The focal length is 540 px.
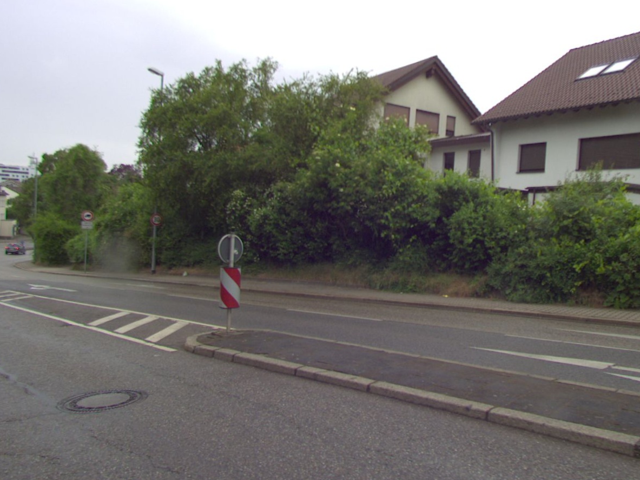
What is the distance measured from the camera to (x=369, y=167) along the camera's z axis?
17.8 metres

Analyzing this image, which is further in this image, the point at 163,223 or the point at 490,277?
the point at 163,223

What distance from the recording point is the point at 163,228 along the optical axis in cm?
2883

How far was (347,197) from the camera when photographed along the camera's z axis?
1833cm

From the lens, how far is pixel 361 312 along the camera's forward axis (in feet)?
43.8

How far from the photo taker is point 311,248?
20.6 meters

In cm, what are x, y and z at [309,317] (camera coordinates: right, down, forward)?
(-22, 168, 1210)

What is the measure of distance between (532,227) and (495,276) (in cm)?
221

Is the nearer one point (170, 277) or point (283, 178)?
point (283, 178)

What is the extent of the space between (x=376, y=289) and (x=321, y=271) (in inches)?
128

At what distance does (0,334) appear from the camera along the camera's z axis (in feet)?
32.6

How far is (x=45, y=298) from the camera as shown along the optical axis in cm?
1681

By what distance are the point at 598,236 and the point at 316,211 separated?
946 cm

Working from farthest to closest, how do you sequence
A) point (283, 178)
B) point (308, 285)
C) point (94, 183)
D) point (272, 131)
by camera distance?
point (94, 183) > point (272, 131) > point (283, 178) > point (308, 285)

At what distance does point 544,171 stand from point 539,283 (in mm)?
12108

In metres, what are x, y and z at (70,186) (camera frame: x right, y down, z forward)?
(-22.15, -4.60, 50.50)

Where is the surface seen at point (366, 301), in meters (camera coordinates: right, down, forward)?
(1.38, 1.75, 15.73)

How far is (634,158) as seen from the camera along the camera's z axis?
2033cm

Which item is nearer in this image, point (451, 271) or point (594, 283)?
point (594, 283)

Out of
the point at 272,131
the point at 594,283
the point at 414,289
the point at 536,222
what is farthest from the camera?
the point at 272,131

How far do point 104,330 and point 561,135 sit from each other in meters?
20.6

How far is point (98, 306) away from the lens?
1452 centimetres

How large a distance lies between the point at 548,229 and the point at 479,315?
381cm
